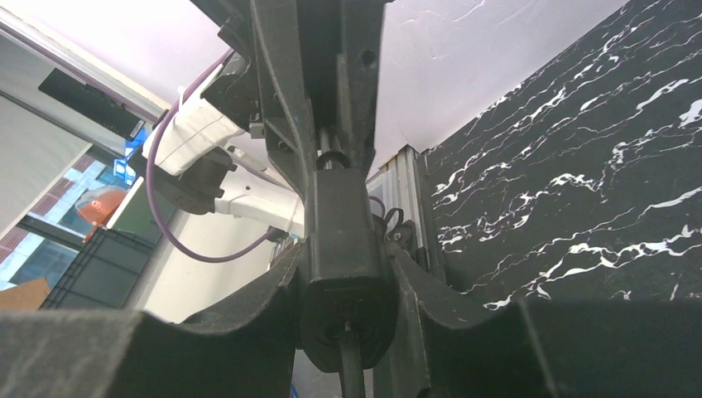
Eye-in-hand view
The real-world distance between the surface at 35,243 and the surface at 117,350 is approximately 9.9 feet.
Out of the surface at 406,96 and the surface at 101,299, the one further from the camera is the surface at 101,299.
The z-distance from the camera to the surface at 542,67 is 2.0 feet.
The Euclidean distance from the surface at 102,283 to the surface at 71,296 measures 0.5 feet.
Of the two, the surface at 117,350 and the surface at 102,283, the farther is the surface at 102,283.
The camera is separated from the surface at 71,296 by 6.2 feet.
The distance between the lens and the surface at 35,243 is 7.4 feet.
